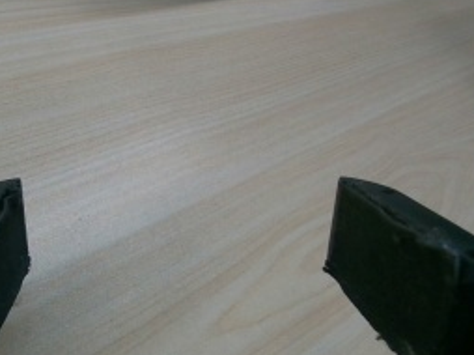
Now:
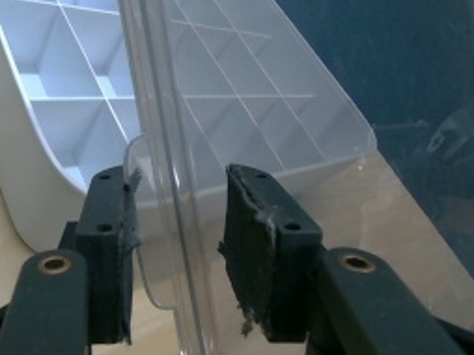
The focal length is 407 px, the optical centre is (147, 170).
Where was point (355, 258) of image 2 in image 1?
on the gripper
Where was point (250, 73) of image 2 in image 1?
out of view
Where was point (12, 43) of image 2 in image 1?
out of view
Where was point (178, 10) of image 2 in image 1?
out of view
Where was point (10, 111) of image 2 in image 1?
out of view
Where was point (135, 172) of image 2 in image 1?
moved
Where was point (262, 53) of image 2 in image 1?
out of view
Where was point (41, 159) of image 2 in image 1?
out of view
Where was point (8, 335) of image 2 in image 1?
on the gripper
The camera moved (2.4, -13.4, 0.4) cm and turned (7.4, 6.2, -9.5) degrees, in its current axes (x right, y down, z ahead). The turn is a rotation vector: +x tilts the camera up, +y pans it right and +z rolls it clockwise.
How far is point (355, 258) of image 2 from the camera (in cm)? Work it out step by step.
Match in image 1: it moves with the camera, so can't triangulate
Depth by eye ≈ 7.2 cm
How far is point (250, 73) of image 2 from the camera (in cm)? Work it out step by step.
Match in image 1: out of view, so can't triangulate
Depth by eye ≈ 17.9 cm
